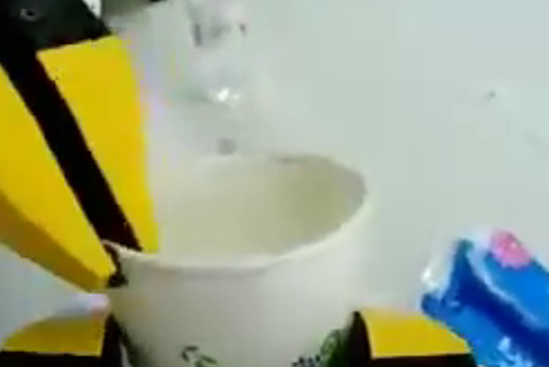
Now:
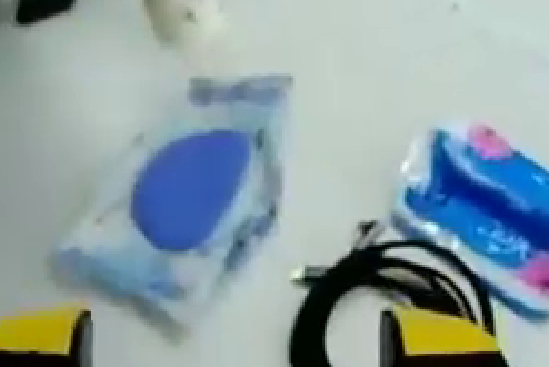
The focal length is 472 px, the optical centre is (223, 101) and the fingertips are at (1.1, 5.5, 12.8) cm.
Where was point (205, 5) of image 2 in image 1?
[238, 65]
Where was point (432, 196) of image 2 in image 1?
[447, 303]
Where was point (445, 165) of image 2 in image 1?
[464, 274]
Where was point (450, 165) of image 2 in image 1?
[469, 275]
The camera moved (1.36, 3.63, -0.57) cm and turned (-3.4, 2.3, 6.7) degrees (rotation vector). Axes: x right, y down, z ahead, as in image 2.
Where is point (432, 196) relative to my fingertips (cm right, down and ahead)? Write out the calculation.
In image 1: (447, 303)
Lens distortion: too large to triangulate
Depth: about 27.8 cm
Right of the camera: about 13.4 cm
Down from the camera: about 6.1 cm
Offset = (right, down, depth) - fingertips = (13.4, 6.1, 27.8) - (1.1, 5.5, 12.8) = (12.3, 0.6, 15.0) cm
Between the fingers? no
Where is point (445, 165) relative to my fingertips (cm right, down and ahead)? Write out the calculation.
In image 1: (464, 274)
Lens distortion: too large to triangulate
Depth: about 27.8 cm
Right of the camera: about 14.3 cm
Down from the camera: about 4.1 cm
Offset = (right, down, depth) - fingertips = (14.3, 4.1, 27.8) - (1.1, 5.5, 12.8) = (13.2, -1.4, 15.0) cm
Between the fingers? no
